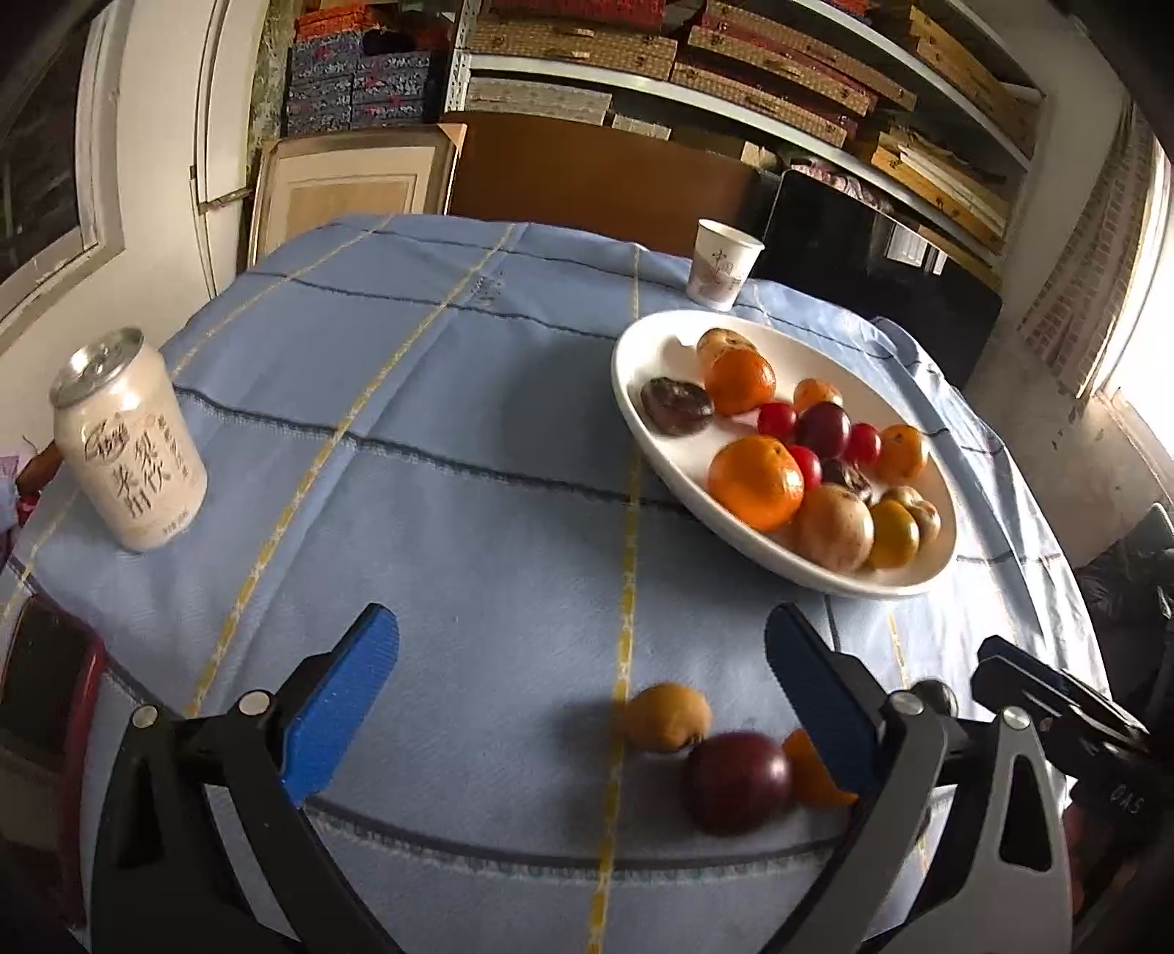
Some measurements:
> Is it the white plate @ (x=658, y=346) or the dark wrinkled fruit @ (x=679, y=409) that's closer to the camera?
the dark wrinkled fruit
> Can I get the width of the dark wrinkled fruit @ (x=679, y=409) in m?
0.041 metres
> Taking depth into account, what's the distance between the red tomato @ (x=776, y=419) and the white plate @ (x=658, y=346) in m?
0.097 metres
> camera to the red tomato @ (x=776, y=419) distance pls
Report lengths in m.
0.260 metres
